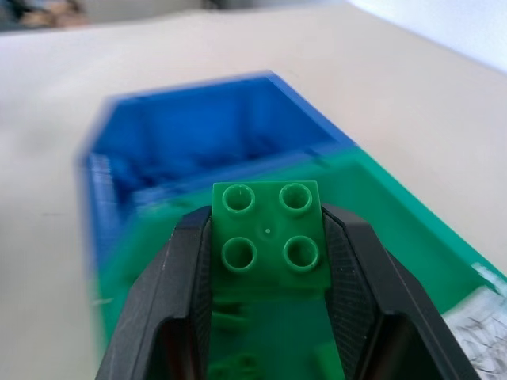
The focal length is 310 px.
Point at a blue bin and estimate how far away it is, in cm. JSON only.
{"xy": [166, 144], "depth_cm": 26.5}
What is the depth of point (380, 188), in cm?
17.6
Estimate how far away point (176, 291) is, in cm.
6.0
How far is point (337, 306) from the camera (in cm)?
7.3
